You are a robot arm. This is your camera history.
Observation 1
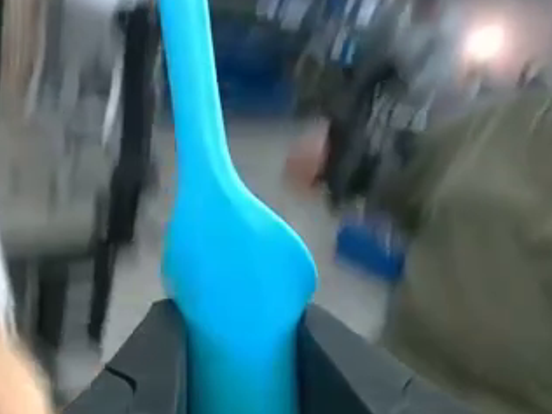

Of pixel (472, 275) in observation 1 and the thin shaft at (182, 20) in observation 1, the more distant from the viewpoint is pixel (472, 275) in observation 1.
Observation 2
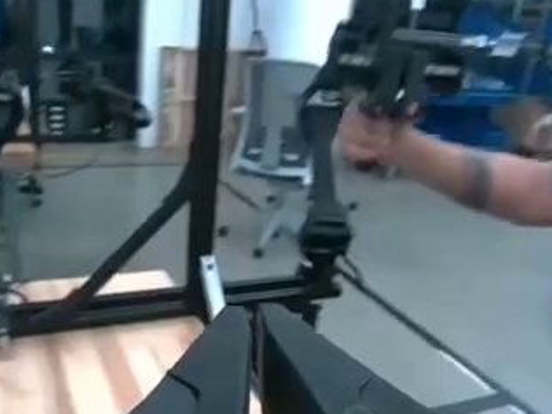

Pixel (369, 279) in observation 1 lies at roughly 3.5m from the camera.
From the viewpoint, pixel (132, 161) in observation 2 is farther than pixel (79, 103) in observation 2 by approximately 3.0m.
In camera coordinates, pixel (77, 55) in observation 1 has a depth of 3.2m.
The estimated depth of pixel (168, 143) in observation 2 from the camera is 5.4m.
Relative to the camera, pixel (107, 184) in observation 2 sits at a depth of 4.5m.
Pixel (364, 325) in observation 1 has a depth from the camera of 3.0m.
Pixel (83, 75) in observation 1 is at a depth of 3.2m.
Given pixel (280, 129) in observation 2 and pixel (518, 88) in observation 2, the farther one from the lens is pixel (518, 88) in observation 2.
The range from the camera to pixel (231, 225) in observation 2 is 3.9m.
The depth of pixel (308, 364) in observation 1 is 0.1m.
